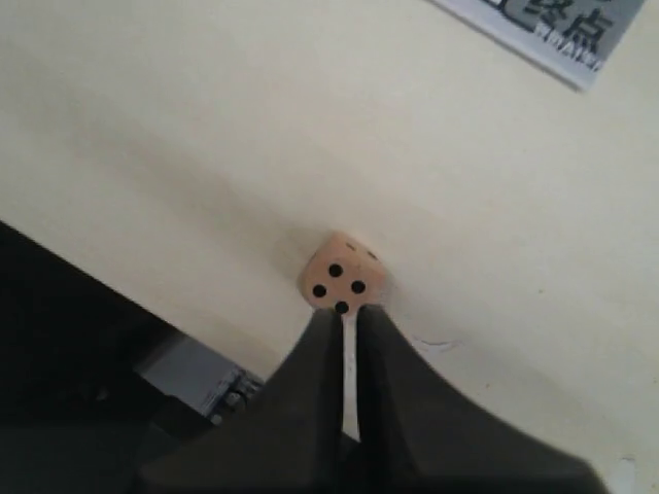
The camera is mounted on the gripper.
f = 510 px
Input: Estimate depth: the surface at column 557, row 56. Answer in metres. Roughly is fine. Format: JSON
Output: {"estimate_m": 0.21}
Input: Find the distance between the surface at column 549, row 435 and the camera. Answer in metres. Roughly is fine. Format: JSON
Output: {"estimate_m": 0.24}
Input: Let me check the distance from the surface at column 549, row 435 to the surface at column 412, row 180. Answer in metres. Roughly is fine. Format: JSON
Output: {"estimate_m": 0.14}
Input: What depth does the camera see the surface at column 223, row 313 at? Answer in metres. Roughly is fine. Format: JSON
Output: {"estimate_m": 0.25}
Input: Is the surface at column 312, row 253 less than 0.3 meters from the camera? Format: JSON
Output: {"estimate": true}
